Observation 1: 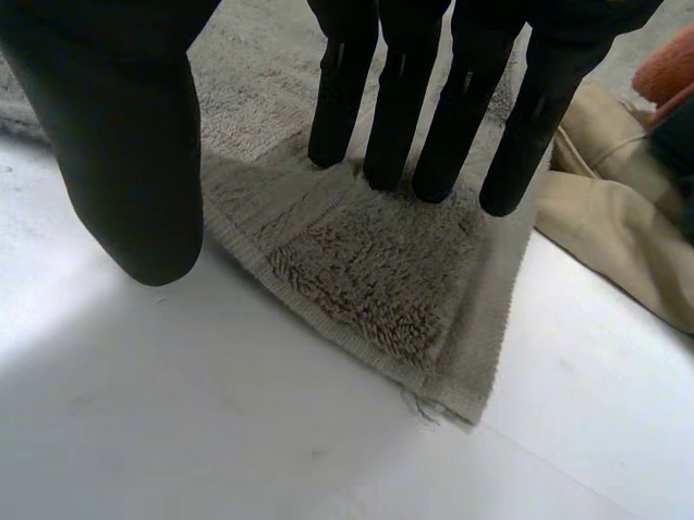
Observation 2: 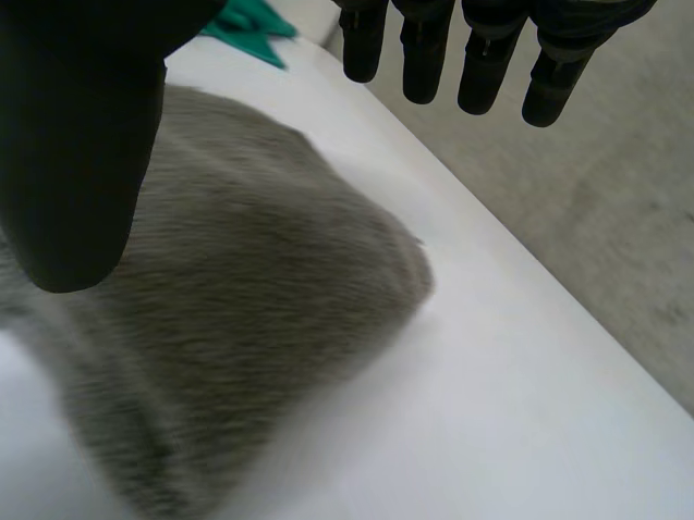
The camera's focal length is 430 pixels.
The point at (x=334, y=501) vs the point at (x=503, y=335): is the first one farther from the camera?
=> no
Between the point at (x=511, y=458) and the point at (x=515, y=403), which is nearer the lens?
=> the point at (x=511, y=458)
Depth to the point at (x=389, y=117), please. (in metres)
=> 0.753m
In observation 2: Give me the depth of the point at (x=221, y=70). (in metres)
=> 0.436m
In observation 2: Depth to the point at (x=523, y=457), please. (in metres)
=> 0.262m
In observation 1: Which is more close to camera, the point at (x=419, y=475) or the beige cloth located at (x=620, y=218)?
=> the point at (x=419, y=475)
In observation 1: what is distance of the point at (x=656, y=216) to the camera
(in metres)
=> 0.184m
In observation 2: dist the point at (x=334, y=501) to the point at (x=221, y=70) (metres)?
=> 0.413m
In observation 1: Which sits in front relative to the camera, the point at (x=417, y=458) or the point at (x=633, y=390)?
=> the point at (x=417, y=458)
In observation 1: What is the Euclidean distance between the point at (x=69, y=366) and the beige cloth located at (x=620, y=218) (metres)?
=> 0.211m
